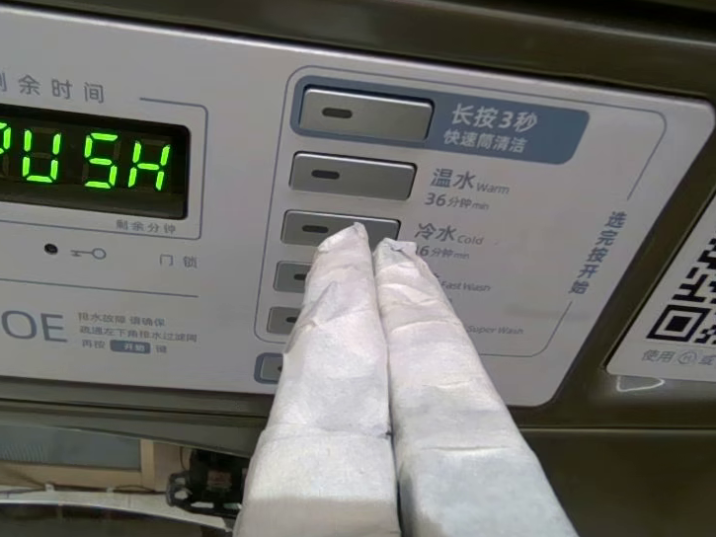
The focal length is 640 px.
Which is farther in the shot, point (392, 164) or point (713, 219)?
point (713, 219)

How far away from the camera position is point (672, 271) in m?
0.185

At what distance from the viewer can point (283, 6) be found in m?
0.121

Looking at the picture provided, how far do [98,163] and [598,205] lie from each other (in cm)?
11.5

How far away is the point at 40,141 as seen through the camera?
13.2 centimetres

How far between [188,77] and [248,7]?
0.018 m

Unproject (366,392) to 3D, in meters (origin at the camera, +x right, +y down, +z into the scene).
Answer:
(0.001, 0.018, 0.094)

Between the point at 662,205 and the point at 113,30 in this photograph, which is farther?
the point at 662,205

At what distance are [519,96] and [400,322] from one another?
0.191ft

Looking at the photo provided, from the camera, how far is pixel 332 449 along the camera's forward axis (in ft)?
0.275

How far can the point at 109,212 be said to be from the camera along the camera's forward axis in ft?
0.475

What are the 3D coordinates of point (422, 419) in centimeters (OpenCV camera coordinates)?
(0.9, 2.1, 9.0)

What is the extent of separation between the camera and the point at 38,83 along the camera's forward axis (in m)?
0.125

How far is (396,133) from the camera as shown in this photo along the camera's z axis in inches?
5.45

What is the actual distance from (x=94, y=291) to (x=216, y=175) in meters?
0.048

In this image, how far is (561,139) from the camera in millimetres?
144

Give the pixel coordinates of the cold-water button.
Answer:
(316, 226)

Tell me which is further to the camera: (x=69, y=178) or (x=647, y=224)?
(x=647, y=224)
